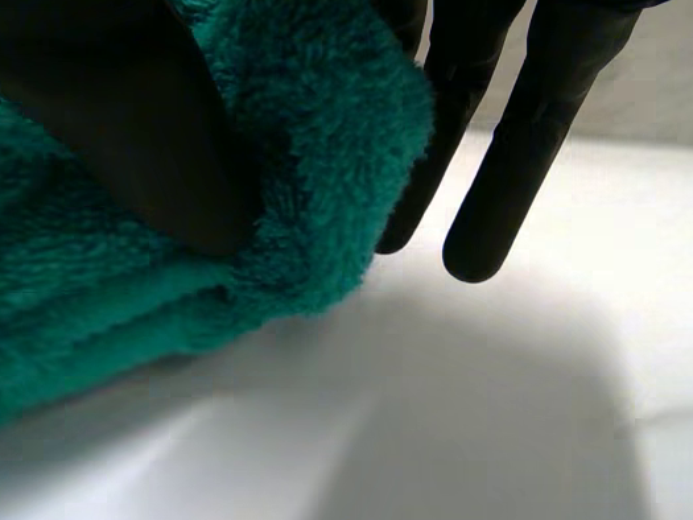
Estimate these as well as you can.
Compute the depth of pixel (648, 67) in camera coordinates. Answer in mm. 541 mm from the camera.
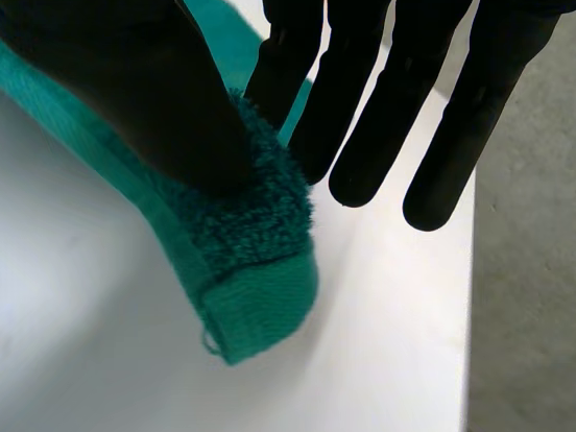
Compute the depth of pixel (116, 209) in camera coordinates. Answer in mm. 235 mm from the camera.
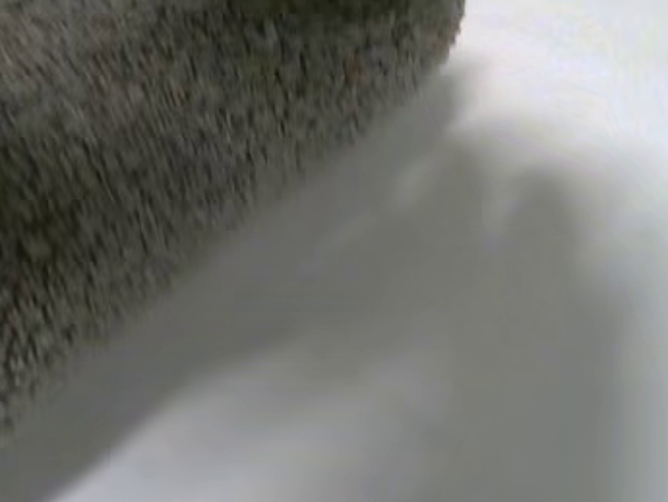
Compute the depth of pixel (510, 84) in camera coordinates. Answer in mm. 252 mm from the camera.
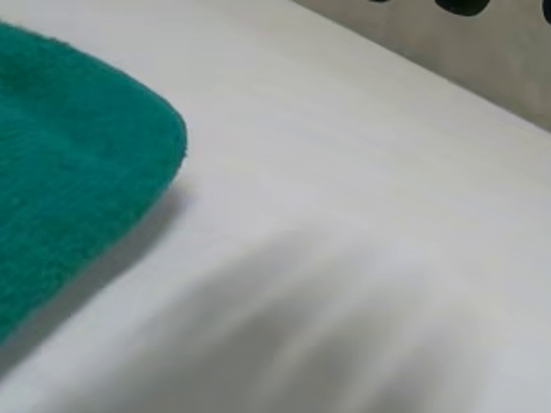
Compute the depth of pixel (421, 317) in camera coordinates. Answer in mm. 287 mm from the camera.
